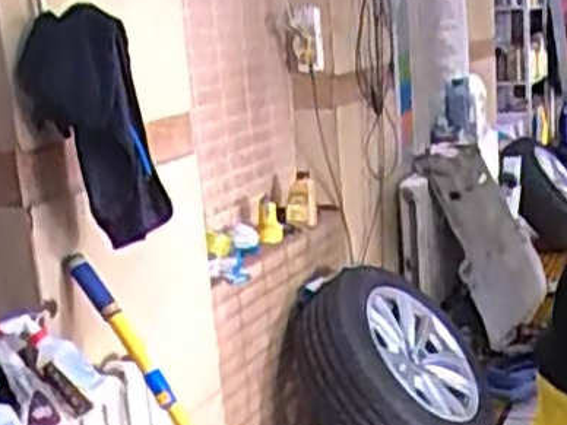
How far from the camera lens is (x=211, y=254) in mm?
2858

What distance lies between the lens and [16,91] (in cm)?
194.5

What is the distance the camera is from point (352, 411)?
2.886 m

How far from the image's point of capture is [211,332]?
8.512 feet

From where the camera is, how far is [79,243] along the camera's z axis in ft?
6.834

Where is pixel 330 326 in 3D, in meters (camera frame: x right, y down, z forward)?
(0.145, 0.348, 2.949)

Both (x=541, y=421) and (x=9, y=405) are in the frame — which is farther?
(x=9, y=405)

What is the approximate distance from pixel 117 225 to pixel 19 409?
1.531 feet

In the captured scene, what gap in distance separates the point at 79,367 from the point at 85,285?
0.214m

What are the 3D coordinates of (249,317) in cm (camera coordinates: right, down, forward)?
(-10.3, 32.2, 298.0)

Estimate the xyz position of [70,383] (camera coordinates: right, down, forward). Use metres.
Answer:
(-0.389, 0.316, 1.832)

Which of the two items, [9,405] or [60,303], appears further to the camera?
[60,303]

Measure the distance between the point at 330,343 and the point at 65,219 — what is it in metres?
1.156

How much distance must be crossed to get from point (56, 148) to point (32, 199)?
11.2 cm

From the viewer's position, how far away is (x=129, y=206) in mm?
1999

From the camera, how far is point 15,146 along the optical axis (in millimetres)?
1971

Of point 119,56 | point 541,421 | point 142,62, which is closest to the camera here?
point 541,421

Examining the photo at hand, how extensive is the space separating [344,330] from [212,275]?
1.433 ft

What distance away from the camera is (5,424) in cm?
168.5

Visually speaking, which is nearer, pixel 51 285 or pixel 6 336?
pixel 6 336

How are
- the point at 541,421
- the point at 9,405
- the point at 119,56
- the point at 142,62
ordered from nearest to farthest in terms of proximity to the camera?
the point at 541,421
the point at 9,405
the point at 119,56
the point at 142,62

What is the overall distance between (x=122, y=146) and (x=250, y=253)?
1.086 m

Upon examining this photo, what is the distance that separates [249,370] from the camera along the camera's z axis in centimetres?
289.1
